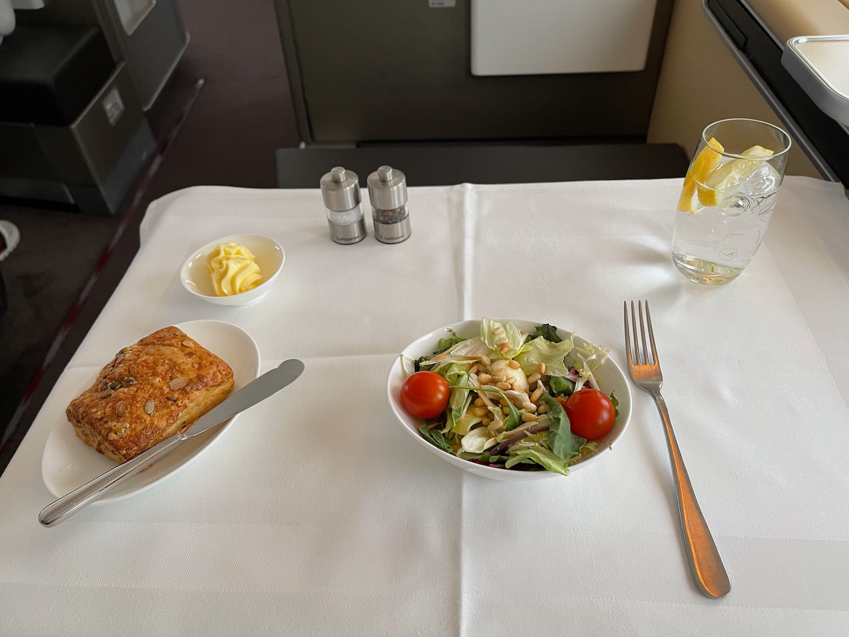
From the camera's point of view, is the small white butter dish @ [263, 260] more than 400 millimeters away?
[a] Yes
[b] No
[a] Yes
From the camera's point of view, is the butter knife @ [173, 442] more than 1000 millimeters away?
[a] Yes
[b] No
[b] No
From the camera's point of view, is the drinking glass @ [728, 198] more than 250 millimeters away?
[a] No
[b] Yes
[b] Yes
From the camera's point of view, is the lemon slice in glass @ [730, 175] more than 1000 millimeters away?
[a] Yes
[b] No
[b] No
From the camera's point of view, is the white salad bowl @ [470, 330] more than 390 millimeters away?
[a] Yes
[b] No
[a] Yes
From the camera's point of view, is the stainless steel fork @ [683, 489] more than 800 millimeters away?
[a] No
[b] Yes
[a] No
